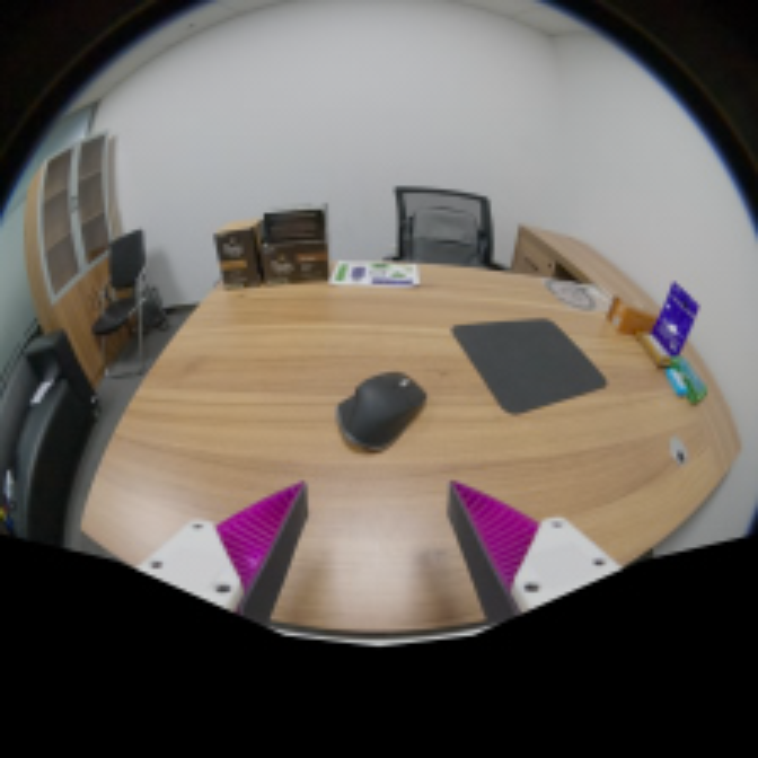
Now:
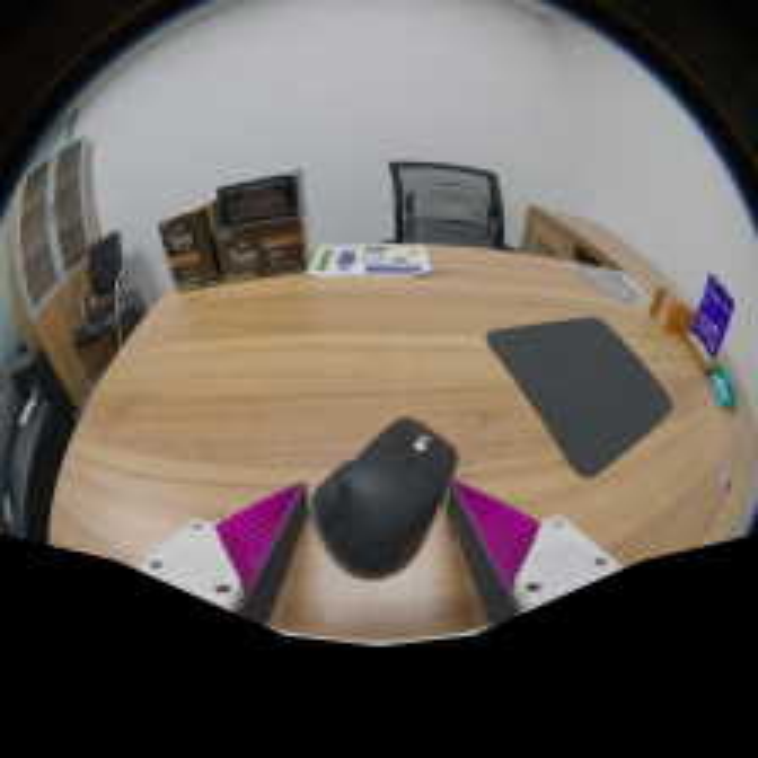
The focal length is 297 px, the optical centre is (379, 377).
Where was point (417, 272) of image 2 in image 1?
[410, 284]
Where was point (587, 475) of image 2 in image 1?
[512, 412]
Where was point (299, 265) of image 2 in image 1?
[323, 276]
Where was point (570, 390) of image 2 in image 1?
[507, 363]
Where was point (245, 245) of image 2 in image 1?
[284, 258]
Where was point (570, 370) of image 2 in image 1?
[511, 351]
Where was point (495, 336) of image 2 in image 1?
[459, 329]
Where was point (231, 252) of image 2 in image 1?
[273, 262]
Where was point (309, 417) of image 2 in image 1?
[334, 369]
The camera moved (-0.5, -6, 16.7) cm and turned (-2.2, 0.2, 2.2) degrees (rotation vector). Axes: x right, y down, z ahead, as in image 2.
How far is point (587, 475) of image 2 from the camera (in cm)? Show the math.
Same point in image 1: (512, 412)
Lens distortion: too large to triangulate
Estimated depth ≈ 20.1 cm
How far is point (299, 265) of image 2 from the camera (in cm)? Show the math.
Same point in image 1: (323, 276)
Lens distortion: too large to triangulate
Estimated depth ≈ 44.3 cm
